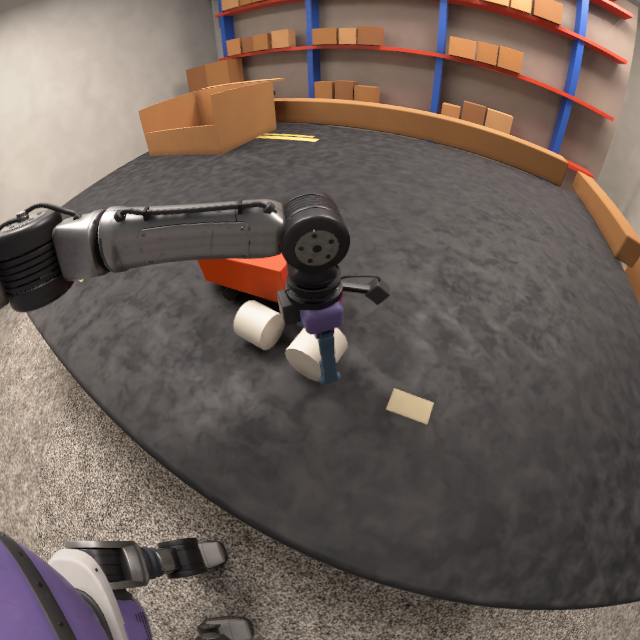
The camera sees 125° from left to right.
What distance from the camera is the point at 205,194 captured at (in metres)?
0.93

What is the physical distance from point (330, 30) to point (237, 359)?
296.4 centimetres

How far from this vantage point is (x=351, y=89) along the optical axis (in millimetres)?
2161

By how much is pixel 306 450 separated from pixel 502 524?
12.78 inches

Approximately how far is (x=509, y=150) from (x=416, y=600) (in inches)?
83.61

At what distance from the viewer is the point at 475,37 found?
1.43 metres

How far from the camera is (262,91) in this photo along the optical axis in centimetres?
125.2

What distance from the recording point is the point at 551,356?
0.47m

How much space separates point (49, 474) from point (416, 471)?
1781mm

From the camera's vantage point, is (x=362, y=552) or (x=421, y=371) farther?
(x=421, y=371)

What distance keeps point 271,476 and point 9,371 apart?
2487 millimetres

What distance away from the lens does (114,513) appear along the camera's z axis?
2.864 feet

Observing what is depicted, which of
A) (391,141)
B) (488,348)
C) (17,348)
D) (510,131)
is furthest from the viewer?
(510,131)

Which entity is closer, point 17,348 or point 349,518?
point 349,518

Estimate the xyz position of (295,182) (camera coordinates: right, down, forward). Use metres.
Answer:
(-0.086, -0.484, 0.949)

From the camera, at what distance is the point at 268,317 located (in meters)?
0.47

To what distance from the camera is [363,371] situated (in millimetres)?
478

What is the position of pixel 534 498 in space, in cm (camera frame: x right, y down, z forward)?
(33.7, 28.1, 31.1)

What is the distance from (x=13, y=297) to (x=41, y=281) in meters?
0.04

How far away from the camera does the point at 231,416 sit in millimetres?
429

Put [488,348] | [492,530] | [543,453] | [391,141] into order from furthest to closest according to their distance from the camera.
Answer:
[391,141] > [488,348] > [543,453] > [492,530]

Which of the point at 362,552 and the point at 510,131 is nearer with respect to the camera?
the point at 362,552

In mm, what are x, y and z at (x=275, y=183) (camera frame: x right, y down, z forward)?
(-157, -483, 950)
